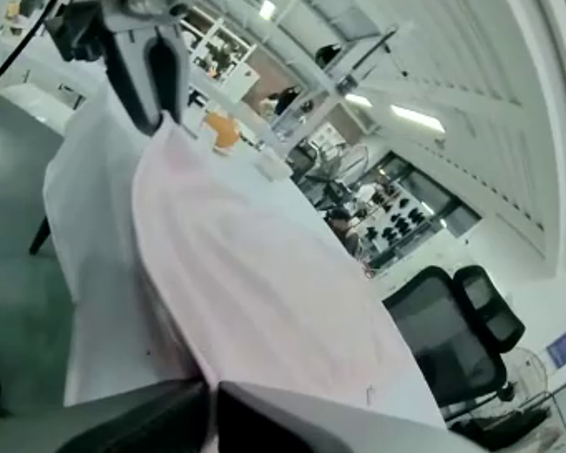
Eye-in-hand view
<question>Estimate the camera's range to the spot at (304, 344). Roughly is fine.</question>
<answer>around 25 cm</answer>
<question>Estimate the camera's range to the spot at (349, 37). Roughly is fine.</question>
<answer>around 160 cm</answer>
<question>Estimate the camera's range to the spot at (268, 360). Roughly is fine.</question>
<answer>around 20 cm</answer>
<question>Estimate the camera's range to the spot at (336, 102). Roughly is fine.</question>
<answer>around 131 cm</answer>
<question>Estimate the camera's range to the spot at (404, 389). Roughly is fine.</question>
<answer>around 41 cm</answer>
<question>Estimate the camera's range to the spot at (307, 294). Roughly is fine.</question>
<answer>around 32 cm</answer>
